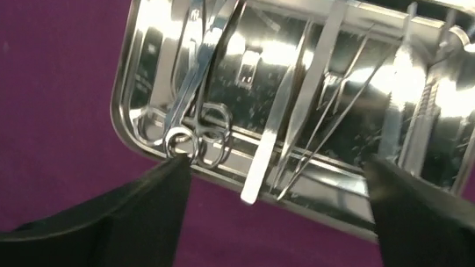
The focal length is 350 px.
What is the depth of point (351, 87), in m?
0.224
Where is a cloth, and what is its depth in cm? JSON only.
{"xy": [258, 264], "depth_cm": 25.0}
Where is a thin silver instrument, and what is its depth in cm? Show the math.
Position in the image: (284, 97)
Edge pixels: (246, 202), (310, 23)
Span in the image = sqrt((310 - 246)^2 + (202 - 23)^2) = 190 px
Actual span ≈ 12.8 cm
Distance = focal length * actual span / span in the image = 350 * 12.8 / 190 = 23.6 cm
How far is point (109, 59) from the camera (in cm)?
26.3
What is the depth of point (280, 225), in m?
0.243
